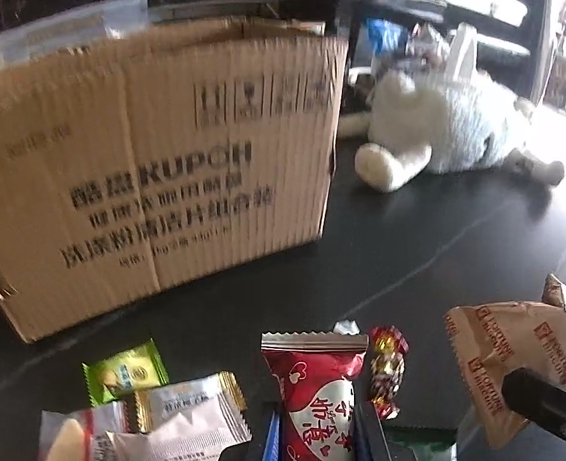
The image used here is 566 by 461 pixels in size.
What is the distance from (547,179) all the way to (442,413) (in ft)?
1.270

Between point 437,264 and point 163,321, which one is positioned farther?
point 437,264

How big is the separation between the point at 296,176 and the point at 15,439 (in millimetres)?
237

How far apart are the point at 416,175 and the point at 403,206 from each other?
73mm

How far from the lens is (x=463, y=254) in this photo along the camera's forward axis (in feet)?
1.004

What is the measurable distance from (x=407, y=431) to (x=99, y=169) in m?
0.209

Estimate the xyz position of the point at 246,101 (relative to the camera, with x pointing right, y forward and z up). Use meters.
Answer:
(-0.020, 0.202, 0.069)

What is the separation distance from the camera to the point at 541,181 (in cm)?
43.6

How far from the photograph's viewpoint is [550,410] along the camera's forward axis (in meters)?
0.105

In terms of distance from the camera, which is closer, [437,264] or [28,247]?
[28,247]

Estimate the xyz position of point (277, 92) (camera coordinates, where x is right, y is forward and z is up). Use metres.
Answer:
(-0.004, 0.207, 0.077)

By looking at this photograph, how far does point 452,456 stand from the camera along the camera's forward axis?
0.165 metres

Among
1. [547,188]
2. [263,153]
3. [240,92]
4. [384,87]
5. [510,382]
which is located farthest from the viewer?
[547,188]

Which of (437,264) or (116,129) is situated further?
(437,264)

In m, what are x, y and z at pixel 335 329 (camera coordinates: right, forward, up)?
(0.033, 0.235, -0.061)

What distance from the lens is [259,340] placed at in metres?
0.229

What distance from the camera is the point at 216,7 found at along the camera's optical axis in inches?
56.89

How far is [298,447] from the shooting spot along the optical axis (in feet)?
0.309

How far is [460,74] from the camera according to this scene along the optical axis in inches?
16.25

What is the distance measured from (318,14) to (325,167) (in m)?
1.524

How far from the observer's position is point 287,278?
0.272m

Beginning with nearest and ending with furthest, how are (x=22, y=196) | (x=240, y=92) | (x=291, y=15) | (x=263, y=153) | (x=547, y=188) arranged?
(x=22, y=196) → (x=240, y=92) → (x=263, y=153) → (x=547, y=188) → (x=291, y=15)

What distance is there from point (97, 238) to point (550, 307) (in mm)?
227
